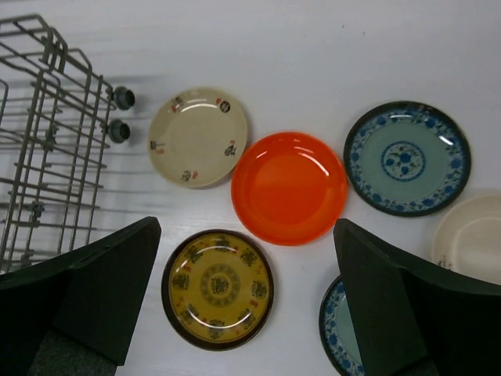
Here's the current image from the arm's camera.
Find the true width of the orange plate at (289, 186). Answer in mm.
About 152mm.
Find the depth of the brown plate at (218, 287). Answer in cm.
I'd estimate 40.7cm.
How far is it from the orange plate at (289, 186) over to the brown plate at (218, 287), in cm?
Roughly 16.3cm in a straight line.
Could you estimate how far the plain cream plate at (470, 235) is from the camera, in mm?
Close to 364mm.
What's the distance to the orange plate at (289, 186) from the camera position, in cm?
Estimated at 41.5cm.
